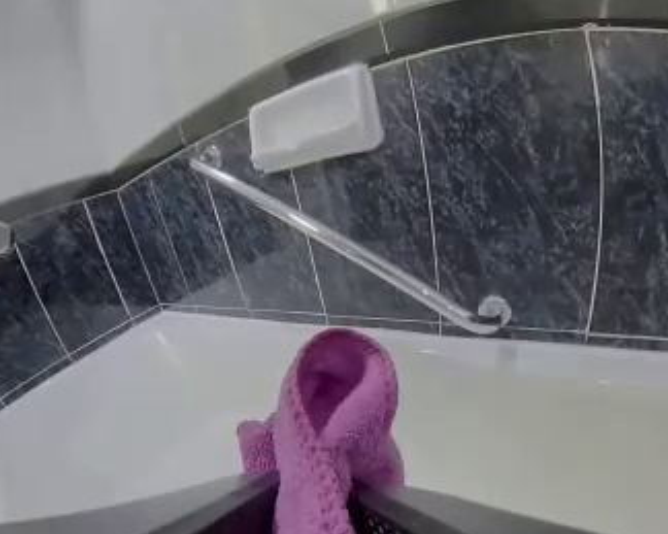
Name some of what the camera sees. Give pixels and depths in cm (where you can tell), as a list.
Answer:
- tub (623,446)
- cloth (324,506): 6.2 cm

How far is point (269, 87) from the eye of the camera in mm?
498

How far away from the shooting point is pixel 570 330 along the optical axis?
0.40 metres

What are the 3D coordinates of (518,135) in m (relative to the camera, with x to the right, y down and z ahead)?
(0.234, -0.174, 0.361)

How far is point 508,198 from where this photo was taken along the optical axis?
39.3 centimetres

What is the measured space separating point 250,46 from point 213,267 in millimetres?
491

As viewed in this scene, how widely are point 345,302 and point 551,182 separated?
1.277 ft

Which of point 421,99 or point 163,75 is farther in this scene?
point 163,75

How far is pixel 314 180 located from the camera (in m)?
0.53

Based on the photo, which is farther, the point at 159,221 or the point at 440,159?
the point at 159,221

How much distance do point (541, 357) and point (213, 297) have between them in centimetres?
75.1

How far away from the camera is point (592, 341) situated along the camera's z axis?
38.2cm

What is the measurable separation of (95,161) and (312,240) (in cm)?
77.3

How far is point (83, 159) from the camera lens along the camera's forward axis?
0.77 metres

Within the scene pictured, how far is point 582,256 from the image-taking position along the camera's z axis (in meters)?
0.36

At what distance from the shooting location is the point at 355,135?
1.417ft

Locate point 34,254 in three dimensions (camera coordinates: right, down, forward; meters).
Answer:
(-0.804, -0.064, 0.640)

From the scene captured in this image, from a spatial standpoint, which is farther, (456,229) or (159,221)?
(159,221)
